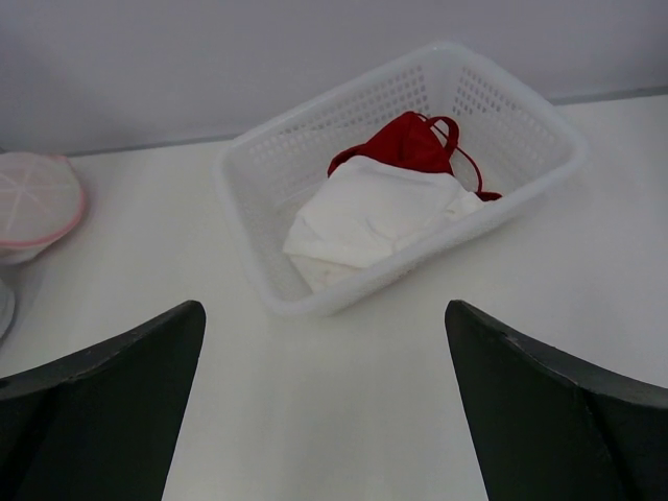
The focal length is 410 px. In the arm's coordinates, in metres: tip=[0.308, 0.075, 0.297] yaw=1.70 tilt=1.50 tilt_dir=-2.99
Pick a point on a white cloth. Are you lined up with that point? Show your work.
White cloth: pixel (374, 208)
Spot straight below the gripper: (399, 451)
Gap right in the image ~ 0.002 m
Gap up in the image ~ 0.223 m
Image right, in the arm's axes = (cos(yaw), sin(yaw)) = (cos(1.70), sin(1.70)) = (-0.129, 0.992)
Image up, in the arm's axes = (-sin(yaw), cos(yaw)) = (-0.992, -0.129)
Move = gap right * image right + gap up * image up = 0.002 * (-0.129, 0.992) + 0.223 * (-0.992, -0.129) = (-0.221, -0.027) m
Goal = tip + move = (0.308, 0.075) + (-0.221, -0.027) = (0.087, 0.048) m
Length of the move = sqrt((-0.221)**2 + (-0.027)**2) = 0.223 m
Lined up (within 0.02 m)? 0.223 >= 0.02, so no
